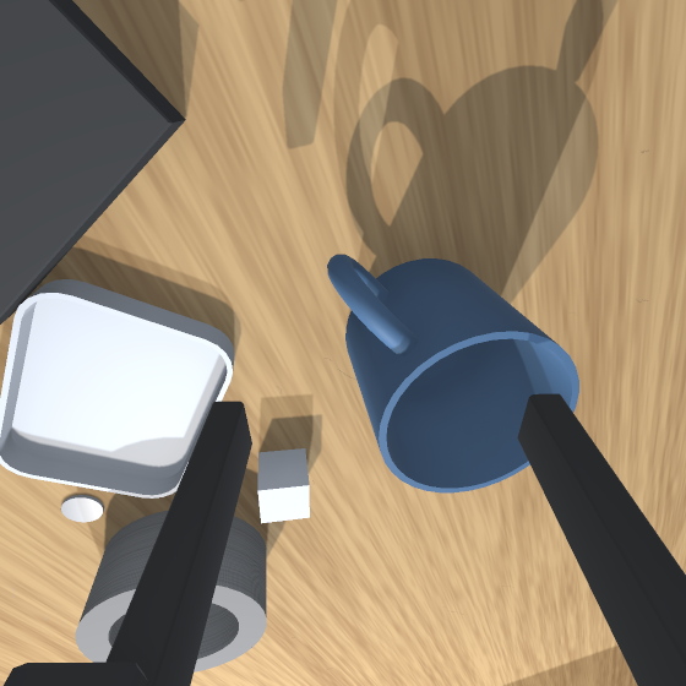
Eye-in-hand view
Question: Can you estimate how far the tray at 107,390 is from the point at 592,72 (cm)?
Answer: 26.7 cm

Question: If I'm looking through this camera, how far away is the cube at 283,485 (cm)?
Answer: 22.8 cm

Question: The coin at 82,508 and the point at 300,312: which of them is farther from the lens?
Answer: the coin at 82,508

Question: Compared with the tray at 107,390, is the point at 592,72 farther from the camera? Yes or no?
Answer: no

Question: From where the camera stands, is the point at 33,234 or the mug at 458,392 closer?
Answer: the point at 33,234

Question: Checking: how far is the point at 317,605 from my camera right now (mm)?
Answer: 352 mm

